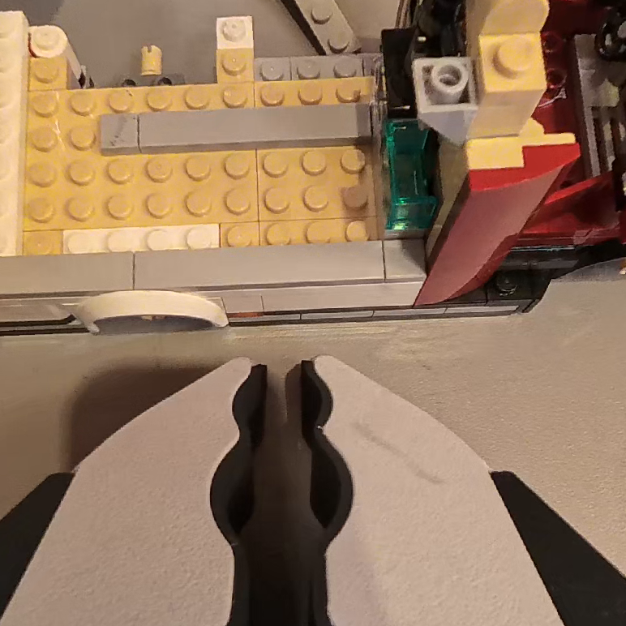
Camera-wise, the spot at (x=587, y=178) or the spot at (x=494, y=203), which is closer? -> the spot at (x=494, y=203)
Work out how far the spot at (x=157, y=304) is from the spot at (x=269, y=594). -> 6.5 cm
depth check: the spot at (x=269, y=594) vs the spot at (x=395, y=582), which is farther -> the spot at (x=269, y=594)
Camera distance of the spot at (x=157, y=304)? -> 12.7 cm
Give me the direct distance from the spot at (x=395, y=582) to the spot at (x=494, y=203). -> 5.8 cm
